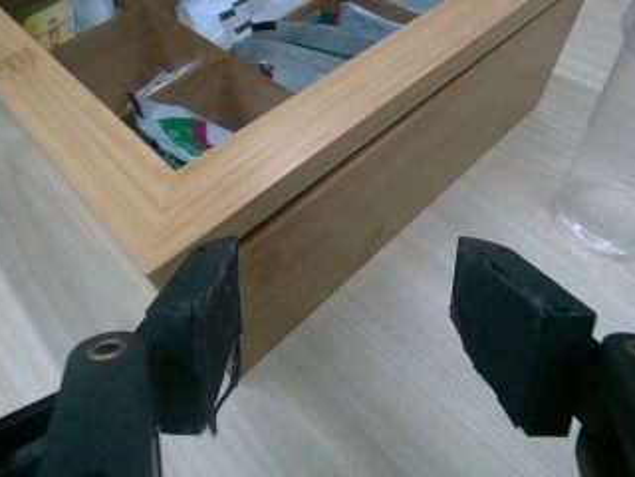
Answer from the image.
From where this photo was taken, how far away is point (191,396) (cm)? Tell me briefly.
The estimated depth of point (191,396) from the camera is 7.0 centimetres.
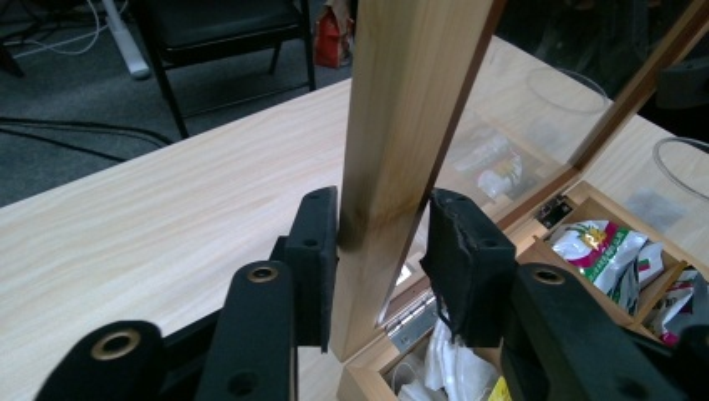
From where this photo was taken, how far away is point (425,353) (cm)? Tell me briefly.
The estimated depth of point (425,353) from the camera is 20.0 centimetres.
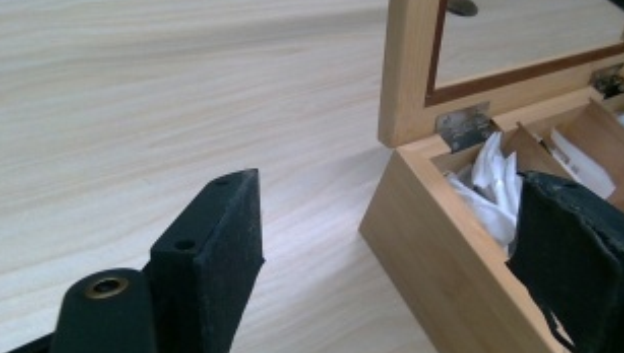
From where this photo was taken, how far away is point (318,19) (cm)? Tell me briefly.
The estimated depth of point (318,19) from the camera is 40.0 centimetres.
